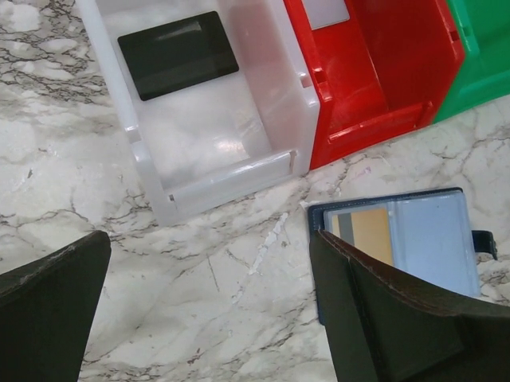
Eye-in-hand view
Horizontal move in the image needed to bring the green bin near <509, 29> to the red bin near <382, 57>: left.
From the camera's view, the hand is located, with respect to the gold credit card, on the left.
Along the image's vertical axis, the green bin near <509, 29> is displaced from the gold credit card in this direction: up.
